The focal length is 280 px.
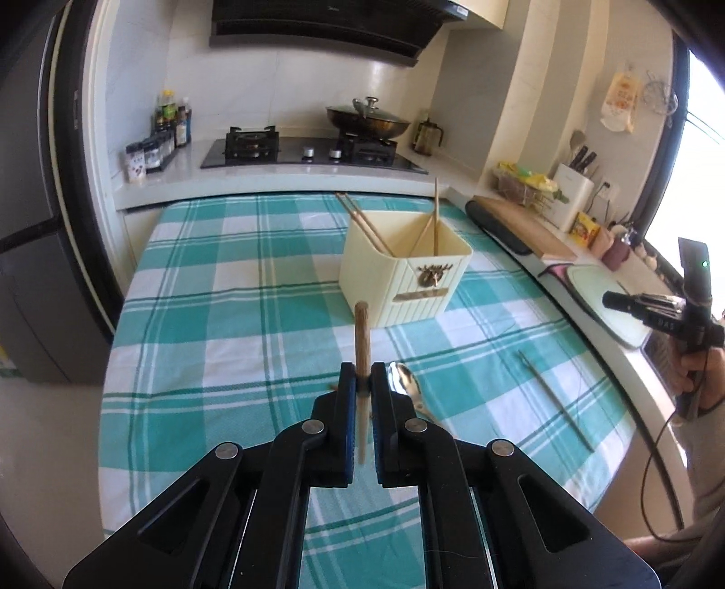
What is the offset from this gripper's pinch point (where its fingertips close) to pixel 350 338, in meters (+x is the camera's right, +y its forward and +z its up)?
(-0.013, 0.256, -0.019)

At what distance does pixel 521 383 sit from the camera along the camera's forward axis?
0.374 meters

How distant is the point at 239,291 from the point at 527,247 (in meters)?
0.658

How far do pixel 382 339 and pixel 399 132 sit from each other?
86.2 cm

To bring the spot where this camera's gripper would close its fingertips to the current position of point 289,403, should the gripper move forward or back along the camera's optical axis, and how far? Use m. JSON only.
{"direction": "forward", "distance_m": 0.165}

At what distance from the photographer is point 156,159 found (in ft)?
1.895

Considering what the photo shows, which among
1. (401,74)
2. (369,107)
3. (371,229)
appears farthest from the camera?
(401,74)

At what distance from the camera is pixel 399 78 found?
101.7 cm

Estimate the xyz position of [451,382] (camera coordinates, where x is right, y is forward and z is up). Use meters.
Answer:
(0.126, 0.360, -0.113)

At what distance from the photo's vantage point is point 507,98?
0.750 meters

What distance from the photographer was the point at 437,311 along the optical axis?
0.436 metres

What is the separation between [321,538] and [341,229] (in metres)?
0.561

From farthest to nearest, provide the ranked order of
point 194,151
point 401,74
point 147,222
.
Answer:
point 401,74
point 194,151
point 147,222

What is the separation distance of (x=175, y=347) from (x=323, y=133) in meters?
1.156

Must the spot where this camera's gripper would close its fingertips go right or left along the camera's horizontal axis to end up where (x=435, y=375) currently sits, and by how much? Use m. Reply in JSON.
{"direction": "right", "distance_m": 0.103}

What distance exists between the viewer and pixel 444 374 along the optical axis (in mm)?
368

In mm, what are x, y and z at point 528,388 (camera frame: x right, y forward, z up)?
(264, 369, -138)

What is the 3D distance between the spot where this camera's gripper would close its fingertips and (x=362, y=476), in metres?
0.189

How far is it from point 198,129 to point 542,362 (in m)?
1.395

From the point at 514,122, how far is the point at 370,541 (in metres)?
1.295

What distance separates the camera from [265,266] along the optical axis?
0.465m

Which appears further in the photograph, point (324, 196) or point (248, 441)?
point (324, 196)

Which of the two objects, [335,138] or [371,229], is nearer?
[371,229]

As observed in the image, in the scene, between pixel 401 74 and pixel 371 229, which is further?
pixel 401 74

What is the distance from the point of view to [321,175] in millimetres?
699

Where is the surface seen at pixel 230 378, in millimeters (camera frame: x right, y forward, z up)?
(-155, 301, -94)

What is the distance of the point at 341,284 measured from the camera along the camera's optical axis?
17.80 inches
